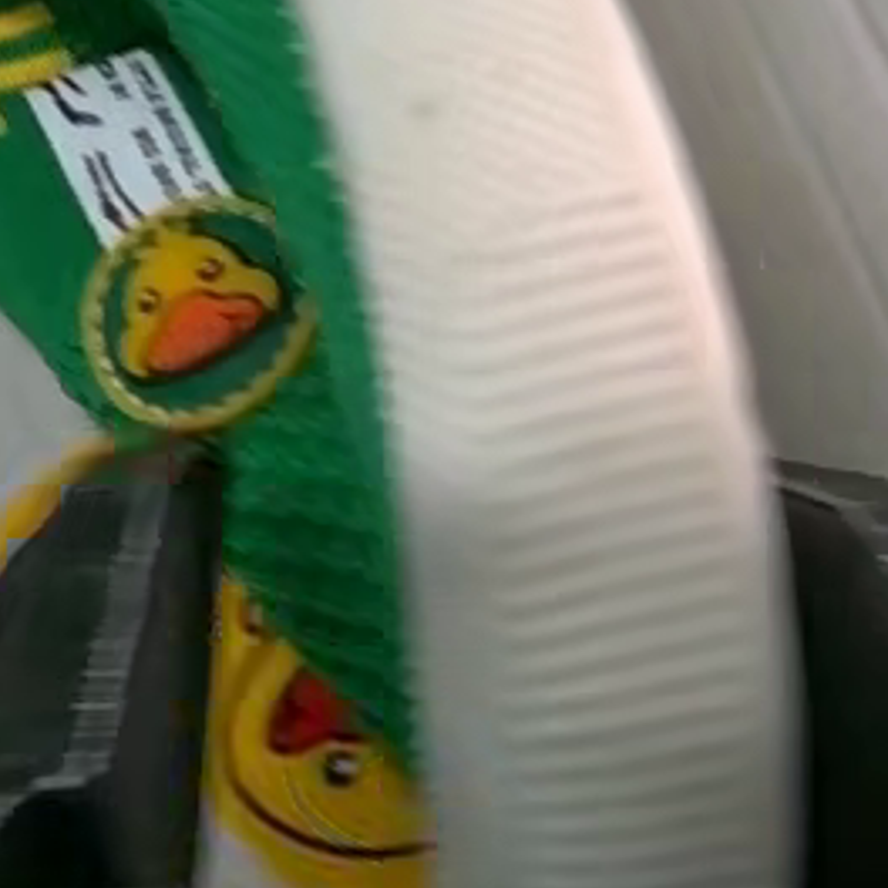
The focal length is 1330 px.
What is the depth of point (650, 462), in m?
0.069
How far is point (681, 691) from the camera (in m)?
0.069
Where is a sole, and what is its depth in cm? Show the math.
Location: (590, 529)
Opposite edges: (372, 310), (705, 230)
Apparent span = sqrt((705 - 372)**2 + (310 - 230)**2) = 342 px
Actual span ~ 1.9 cm
Depth = focal length * actual span / apparent span = 1330 * 1.9 / 342 = 7.4 cm
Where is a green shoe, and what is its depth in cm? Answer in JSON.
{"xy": [321, 186], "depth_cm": 8.1}
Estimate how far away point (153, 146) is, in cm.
11.8
